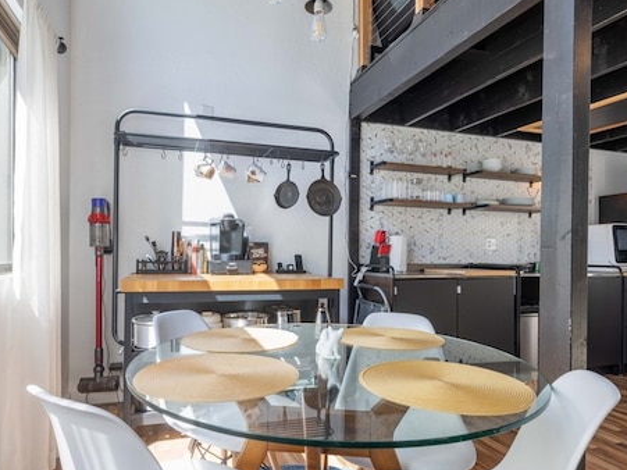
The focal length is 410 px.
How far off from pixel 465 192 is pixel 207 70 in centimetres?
275

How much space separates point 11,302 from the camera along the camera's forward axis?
1795mm

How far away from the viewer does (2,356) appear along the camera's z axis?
1726mm

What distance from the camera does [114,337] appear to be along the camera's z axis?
288 centimetres

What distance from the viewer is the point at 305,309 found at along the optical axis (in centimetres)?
341

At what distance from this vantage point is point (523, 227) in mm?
4477

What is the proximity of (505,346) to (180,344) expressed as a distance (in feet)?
9.82

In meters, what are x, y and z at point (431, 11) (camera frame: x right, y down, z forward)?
(0.75, -1.42, 2.74)

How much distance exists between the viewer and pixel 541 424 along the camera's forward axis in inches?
43.3

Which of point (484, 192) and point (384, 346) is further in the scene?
point (484, 192)

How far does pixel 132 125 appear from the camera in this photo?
3224 millimetres

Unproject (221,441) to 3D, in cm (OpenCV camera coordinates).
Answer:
(-33, 73, 141)

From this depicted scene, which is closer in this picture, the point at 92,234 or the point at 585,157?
the point at 585,157

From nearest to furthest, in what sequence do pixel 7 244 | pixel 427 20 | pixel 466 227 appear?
pixel 7 244
pixel 427 20
pixel 466 227

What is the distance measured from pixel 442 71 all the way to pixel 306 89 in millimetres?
1149

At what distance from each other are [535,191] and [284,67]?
2.98 meters

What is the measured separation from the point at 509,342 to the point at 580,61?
99.3 inches

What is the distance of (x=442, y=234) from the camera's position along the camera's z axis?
4.18 metres

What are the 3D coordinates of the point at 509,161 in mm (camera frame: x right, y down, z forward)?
(2114, -776, 4545)

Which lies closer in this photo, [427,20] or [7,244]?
[7,244]

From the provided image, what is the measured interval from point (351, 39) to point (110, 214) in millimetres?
2639

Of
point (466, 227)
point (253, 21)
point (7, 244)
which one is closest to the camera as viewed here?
point (7, 244)

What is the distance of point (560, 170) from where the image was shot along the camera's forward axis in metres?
1.77
